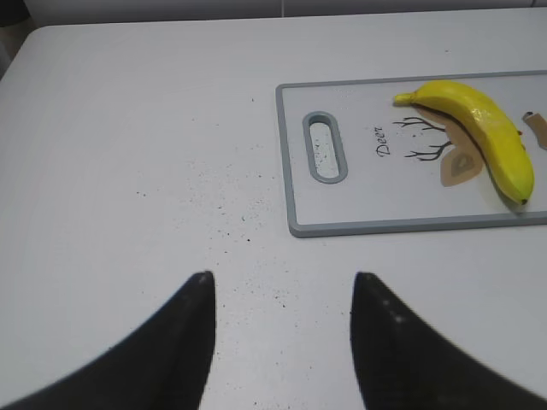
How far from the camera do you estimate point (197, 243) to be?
15.18 inches

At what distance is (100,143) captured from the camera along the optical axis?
47.1 centimetres

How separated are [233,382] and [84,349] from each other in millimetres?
120

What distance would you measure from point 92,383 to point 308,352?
276 mm

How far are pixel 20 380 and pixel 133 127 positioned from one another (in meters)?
0.277

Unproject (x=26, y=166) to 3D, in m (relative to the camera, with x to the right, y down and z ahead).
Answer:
(-0.265, -0.027, 0.450)

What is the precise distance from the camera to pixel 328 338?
1.076 ft

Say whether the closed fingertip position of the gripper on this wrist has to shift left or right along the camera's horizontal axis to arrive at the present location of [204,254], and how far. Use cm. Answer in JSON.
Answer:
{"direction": "left", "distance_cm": 6.7}

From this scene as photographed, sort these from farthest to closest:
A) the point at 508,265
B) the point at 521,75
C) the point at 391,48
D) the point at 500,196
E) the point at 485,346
the point at 391,48, the point at 521,75, the point at 500,196, the point at 508,265, the point at 485,346

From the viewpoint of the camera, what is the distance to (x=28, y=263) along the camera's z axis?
0.375m

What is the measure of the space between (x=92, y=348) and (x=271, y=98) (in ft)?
1.086

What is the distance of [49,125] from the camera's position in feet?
1.606

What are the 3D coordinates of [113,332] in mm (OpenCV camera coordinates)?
(-129, 111, 335)

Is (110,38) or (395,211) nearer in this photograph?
(395,211)

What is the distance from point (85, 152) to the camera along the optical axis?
0.461 meters

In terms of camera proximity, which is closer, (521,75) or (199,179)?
(199,179)

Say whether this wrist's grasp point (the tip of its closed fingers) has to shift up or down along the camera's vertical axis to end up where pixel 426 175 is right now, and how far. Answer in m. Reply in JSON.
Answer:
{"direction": "up", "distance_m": 0.050}

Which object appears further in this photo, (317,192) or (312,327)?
(317,192)

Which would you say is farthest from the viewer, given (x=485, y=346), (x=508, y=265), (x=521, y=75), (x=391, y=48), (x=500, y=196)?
(x=391, y=48)

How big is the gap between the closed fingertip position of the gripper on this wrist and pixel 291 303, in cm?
23.5

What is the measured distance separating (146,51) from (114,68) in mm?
52

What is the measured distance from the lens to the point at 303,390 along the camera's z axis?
30.5 centimetres

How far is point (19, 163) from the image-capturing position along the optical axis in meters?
0.453

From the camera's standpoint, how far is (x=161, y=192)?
1.394 feet

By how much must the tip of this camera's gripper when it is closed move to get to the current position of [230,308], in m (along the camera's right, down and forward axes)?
(-0.040, 0.063, 0.226)

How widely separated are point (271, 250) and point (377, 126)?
0.195 metres

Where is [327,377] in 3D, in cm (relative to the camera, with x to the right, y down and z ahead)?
(3.8, 13.6, 31.0)
